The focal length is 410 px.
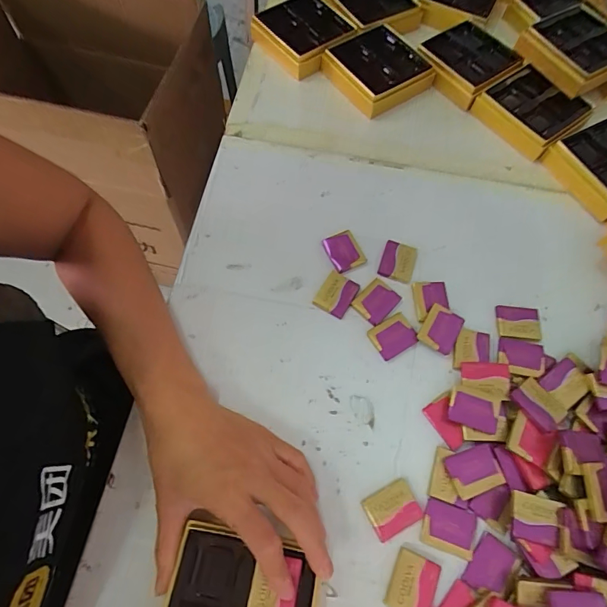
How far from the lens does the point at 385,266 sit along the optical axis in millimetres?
399

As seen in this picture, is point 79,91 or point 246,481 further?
point 79,91

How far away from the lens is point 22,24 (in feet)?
3.147

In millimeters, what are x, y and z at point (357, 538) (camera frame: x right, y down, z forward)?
(41, 177, 308)

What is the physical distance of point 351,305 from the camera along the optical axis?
1.251 ft

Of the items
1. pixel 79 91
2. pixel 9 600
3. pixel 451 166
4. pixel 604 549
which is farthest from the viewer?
pixel 79 91

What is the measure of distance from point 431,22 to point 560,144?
0.818 feet

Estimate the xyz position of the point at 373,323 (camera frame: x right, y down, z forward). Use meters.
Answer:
(0.064, 0.019, 0.377)

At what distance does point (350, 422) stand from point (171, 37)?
39.73 inches

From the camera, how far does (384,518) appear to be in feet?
1.018

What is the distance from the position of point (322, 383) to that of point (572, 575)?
0.743ft

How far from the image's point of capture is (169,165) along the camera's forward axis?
116.8 centimetres

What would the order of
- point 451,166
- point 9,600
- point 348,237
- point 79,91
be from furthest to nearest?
point 79,91
point 451,166
point 348,237
point 9,600

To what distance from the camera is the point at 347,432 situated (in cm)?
34.0

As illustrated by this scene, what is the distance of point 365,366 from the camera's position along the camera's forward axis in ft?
1.189

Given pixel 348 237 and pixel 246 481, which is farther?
pixel 348 237

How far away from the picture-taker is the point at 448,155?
1.506 feet

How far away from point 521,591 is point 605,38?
0.591 metres

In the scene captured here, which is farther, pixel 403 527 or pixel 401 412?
pixel 401 412

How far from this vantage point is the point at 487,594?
29.2cm

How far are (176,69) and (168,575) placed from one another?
1118 millimetres

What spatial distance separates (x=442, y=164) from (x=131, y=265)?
345 millimetres

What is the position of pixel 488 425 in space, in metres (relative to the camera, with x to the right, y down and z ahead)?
(0.150, 0.099, 0.332)
